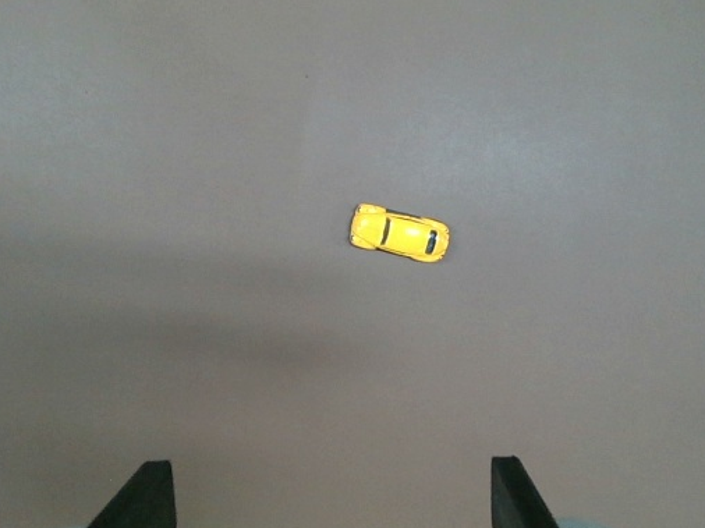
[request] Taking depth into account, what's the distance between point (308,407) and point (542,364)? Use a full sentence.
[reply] Point (308,407) and point (542,364) sit about 275 millimetres from each other.
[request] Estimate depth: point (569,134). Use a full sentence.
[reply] The depth of point (569,134) is 577 millimetres.
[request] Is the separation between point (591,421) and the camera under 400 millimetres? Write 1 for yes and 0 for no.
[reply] 0
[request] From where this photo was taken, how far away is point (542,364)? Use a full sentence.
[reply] The distance from the camera to point (542,364) is 609 millimetres.
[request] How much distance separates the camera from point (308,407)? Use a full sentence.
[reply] In camera coordinates, point (308,407) has a depth of 632 millimetres.
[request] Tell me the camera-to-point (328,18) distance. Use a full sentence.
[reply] Seen from the camera, point (328,18) lies at a depth of 577 millimetres.
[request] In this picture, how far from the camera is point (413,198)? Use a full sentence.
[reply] Point (413,198) is at a depth of 596 millimetres.
